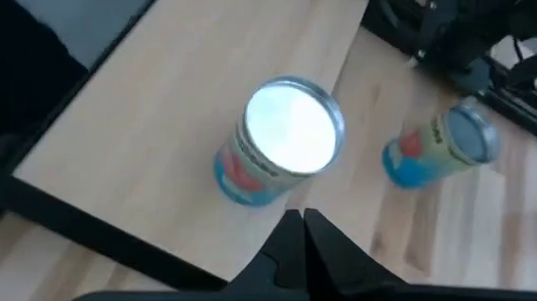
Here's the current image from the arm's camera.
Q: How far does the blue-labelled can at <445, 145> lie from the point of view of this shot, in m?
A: Its depth is about 0.317 m.
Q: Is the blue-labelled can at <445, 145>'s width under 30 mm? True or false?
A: false
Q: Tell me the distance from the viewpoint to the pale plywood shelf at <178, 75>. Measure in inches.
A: It's roughly 11.4 in from the lens.
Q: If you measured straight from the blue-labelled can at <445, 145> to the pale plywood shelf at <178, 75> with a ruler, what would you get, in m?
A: roughly 0.258 m
